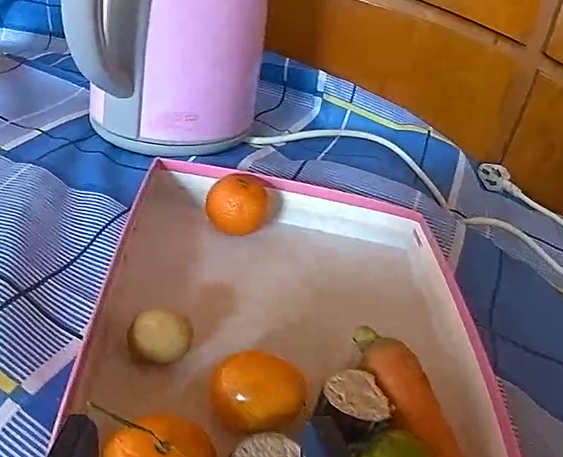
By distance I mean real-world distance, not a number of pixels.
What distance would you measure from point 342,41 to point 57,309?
41.8cm

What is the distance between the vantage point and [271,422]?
17.9 cm

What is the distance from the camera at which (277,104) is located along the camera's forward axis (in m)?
0.516

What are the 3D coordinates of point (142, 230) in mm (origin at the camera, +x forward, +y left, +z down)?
(266, 77, 0)

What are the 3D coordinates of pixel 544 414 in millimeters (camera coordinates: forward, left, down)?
(256, -166, 105)

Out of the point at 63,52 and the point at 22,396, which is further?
the point at 63,52

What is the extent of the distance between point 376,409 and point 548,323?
0.218m

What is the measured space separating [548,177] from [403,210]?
11.52 inches

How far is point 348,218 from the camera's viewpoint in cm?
32.7

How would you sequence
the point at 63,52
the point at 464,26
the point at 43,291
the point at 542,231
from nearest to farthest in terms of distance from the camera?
the point at 43,291 < the point at 542,231 < the point at 464,26 < the point at 63,52

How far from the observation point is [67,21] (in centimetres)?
26.7

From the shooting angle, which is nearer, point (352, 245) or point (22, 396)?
point (22, 396)

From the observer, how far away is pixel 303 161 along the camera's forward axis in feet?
1.308

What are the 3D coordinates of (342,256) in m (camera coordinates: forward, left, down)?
(0.312, -0.039, 0.017)

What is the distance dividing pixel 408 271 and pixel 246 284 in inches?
4.51

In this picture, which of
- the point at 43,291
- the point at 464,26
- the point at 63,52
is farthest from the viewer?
the point at 63,52

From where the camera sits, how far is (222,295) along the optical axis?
0.255 m

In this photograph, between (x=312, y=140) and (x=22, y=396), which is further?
(x=312, y=140)

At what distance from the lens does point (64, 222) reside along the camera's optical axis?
0.919 feet

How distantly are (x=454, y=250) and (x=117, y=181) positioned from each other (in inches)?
9.74

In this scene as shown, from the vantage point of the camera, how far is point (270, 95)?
0.526 m

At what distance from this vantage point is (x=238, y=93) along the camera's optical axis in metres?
0.376

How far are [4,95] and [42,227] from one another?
238 mm
